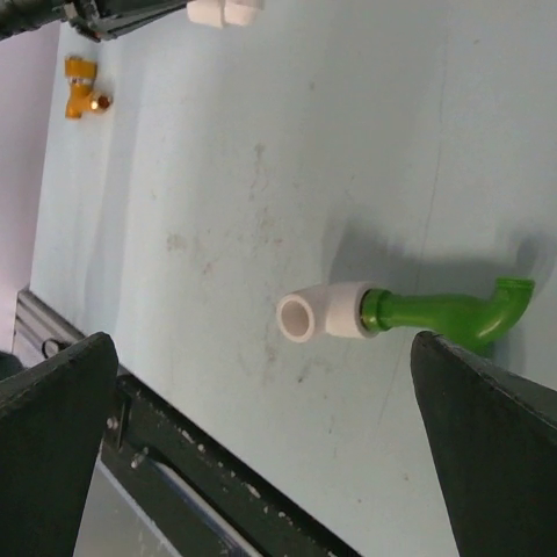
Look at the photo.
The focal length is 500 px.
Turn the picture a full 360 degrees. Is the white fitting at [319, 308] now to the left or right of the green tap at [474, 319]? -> left
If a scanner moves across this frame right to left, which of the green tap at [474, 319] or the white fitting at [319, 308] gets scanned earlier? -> the green tap
